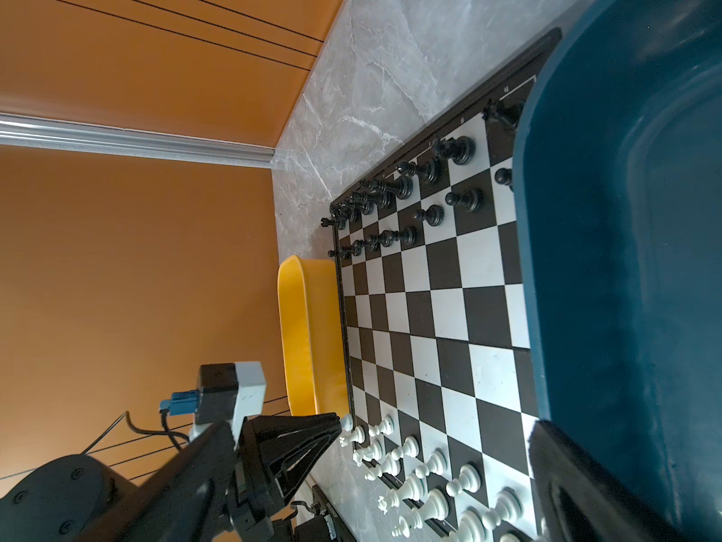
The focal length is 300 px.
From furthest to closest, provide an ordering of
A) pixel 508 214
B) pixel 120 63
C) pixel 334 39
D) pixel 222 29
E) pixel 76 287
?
pixel 76 287
pixel 120 63
pixel 222 29
pixel 334 39
pixel 508 214

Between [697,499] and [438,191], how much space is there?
20.4 cm

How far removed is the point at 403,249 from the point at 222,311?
65.3 centimetres

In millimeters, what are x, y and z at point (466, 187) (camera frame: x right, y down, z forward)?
(74, -55, 207)

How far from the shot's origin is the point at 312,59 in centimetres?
55.5

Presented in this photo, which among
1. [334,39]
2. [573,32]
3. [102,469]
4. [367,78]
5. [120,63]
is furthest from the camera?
[120,63]

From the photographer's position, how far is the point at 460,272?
218mm

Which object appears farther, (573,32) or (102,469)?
(102,469)

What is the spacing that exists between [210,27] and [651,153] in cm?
58.8

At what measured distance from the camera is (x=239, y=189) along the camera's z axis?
841mm

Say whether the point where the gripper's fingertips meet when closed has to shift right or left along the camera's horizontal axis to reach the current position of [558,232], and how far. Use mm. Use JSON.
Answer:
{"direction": "right", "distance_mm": 81}

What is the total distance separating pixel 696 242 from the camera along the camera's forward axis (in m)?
0.118

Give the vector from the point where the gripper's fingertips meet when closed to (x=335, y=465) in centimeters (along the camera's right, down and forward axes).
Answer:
(-4.5, 25.8, 43.0)

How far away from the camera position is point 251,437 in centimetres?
28.0

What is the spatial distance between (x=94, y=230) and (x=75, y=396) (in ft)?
1.083

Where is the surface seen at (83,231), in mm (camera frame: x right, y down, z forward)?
(-603, -82, 705)

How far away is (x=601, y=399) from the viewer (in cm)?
13.1

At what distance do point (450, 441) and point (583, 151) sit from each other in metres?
0.209

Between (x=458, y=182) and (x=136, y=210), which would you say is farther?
(x=136, y=210)

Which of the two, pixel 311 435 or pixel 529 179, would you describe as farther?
pixel 311 435

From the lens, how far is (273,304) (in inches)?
33.27

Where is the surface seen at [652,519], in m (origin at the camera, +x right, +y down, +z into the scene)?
(0.056, 0.045, 0.056)

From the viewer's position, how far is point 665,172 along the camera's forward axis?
12.4 centimetres

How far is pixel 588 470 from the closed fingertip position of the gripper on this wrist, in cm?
5.5

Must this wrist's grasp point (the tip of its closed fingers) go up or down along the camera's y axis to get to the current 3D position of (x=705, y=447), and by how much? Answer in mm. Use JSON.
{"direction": "down", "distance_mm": 22}

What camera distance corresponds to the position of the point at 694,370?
0.400 ft

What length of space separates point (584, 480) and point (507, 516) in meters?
0.158
